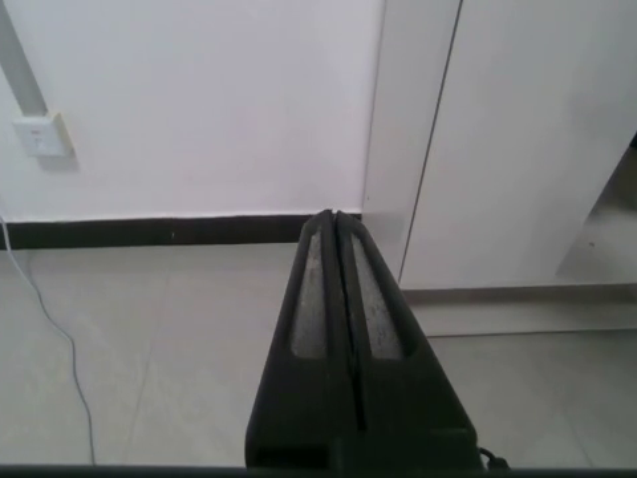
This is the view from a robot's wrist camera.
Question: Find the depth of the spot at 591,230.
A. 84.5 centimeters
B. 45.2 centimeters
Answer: A

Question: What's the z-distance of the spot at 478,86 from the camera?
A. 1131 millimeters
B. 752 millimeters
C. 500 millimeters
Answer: C

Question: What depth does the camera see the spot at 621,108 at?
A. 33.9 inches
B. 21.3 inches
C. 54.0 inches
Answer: B

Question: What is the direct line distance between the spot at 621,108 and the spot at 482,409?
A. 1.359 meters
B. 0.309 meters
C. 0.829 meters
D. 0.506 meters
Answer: D

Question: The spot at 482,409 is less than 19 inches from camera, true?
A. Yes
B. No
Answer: B

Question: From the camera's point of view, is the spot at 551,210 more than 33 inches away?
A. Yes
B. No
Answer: B

